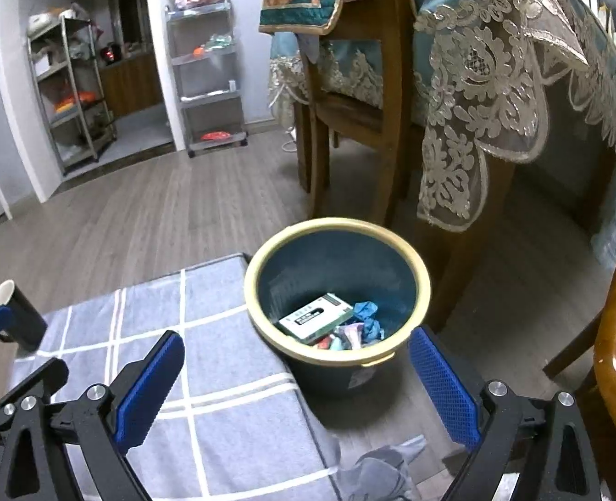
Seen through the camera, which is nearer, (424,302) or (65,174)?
(424,302)

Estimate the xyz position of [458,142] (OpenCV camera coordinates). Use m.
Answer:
(0.186, -0.132, 0.295)

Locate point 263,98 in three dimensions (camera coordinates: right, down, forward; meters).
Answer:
(-0.264, -0.925, 1.532)

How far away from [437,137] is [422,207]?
0.12 meters

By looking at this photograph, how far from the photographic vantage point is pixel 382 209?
528 mm

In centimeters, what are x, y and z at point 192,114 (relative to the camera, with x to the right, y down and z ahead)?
(-65.3, -78.0, 138.3)

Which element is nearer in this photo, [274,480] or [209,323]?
[274,480]

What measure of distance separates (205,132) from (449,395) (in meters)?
1.71

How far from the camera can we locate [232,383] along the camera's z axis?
0.31m

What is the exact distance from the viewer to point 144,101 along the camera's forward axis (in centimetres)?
262.0

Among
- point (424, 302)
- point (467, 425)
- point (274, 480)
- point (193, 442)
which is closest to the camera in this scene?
point (467, 425)

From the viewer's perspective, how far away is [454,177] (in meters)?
0.33

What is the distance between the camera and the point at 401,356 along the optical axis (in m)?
0.56

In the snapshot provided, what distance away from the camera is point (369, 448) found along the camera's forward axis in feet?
1.38

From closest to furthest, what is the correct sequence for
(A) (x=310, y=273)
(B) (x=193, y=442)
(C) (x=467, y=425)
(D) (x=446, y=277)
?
(C) (x=467, y=425) < (B) (x=193, y=442) < (D) (x=446, y=277) < (A) (x=310, y=273)

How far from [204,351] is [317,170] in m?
0.60

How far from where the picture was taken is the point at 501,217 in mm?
921

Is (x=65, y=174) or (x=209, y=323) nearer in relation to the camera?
(x=209, y=323)

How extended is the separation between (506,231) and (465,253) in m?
0.69

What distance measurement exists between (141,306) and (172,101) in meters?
1.43

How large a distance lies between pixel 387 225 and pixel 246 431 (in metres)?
0.44

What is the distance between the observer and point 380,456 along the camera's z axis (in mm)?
328

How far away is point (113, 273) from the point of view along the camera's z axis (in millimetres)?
782
